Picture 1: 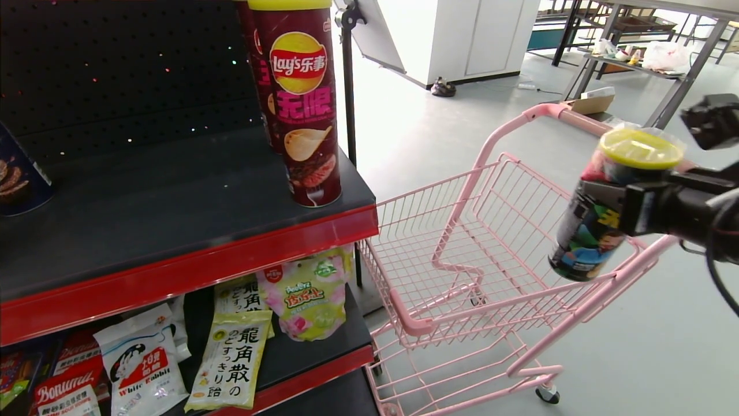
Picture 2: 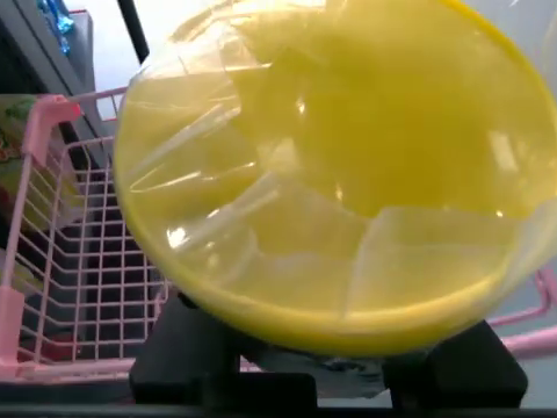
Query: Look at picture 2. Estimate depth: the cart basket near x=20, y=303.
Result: 33.2 cm
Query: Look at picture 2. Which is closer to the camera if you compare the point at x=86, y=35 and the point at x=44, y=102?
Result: The point at x=44, y=102
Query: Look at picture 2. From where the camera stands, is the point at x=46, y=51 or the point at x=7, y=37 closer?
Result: The point at x=7, y=37
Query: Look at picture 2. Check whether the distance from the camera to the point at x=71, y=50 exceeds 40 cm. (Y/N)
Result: Y
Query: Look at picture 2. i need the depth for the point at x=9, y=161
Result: 49.2 cm
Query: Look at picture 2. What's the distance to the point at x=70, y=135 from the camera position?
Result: 51.4 cm
